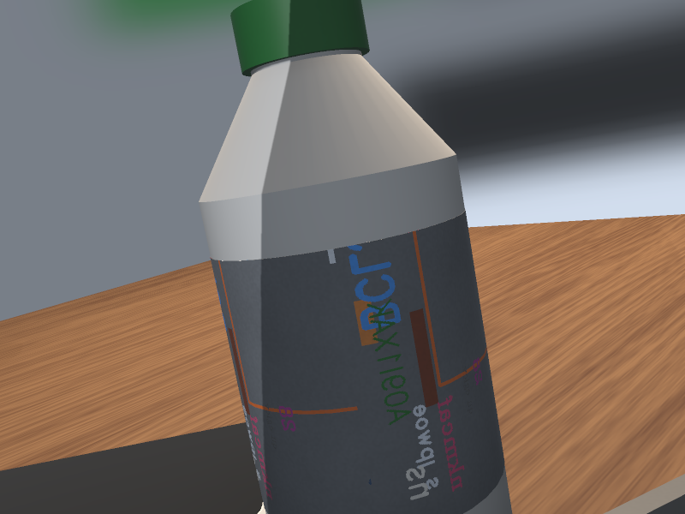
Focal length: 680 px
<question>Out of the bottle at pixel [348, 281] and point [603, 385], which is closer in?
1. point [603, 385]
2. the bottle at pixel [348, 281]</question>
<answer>2</answer>
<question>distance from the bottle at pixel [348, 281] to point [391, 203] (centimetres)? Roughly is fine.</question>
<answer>2 cm</answer>
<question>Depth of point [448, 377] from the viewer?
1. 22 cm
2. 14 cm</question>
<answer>2</answer>
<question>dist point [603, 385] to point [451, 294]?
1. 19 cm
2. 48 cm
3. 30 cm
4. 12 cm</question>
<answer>4</answer>
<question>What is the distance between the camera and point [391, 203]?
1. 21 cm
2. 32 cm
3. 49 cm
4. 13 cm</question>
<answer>4</answer>
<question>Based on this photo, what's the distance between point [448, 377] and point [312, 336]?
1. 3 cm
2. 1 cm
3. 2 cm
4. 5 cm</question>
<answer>1</answer>
